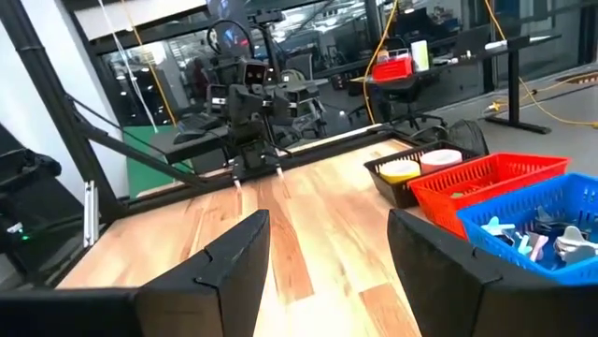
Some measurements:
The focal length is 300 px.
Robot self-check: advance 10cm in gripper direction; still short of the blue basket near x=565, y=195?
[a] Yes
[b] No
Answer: a
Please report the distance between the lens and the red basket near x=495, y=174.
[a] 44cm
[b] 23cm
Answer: a
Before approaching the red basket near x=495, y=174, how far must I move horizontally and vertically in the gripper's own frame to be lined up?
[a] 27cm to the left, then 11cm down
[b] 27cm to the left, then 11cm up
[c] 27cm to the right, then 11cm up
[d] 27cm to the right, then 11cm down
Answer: d
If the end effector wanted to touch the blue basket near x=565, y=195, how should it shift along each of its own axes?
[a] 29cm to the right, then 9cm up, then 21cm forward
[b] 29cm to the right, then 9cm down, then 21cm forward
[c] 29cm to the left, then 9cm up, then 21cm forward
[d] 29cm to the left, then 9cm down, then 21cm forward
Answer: b
